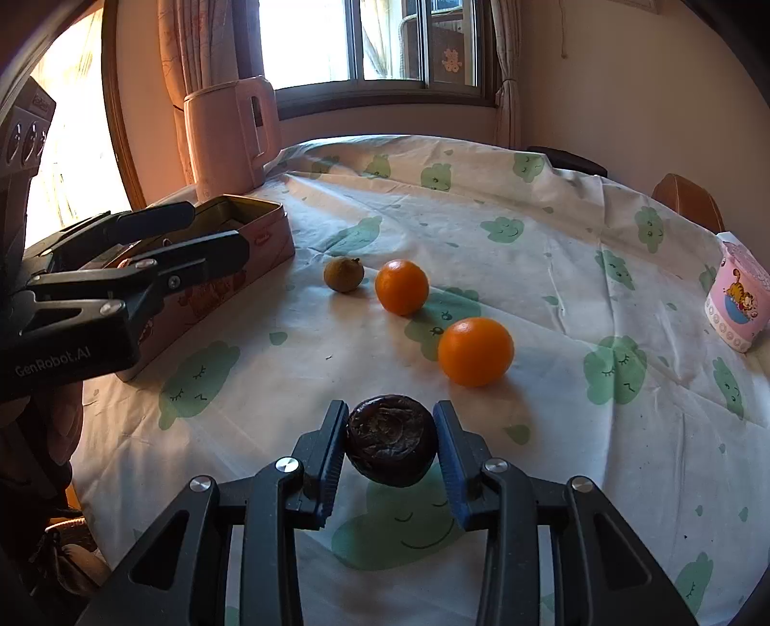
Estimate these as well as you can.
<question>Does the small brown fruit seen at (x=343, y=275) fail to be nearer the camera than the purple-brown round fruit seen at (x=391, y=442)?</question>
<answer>Yes.</answer>
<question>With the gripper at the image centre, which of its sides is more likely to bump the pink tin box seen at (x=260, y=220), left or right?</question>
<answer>Left.</answer>
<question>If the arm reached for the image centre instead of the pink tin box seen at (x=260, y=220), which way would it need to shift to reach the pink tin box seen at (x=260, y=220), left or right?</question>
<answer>Left.</answer>
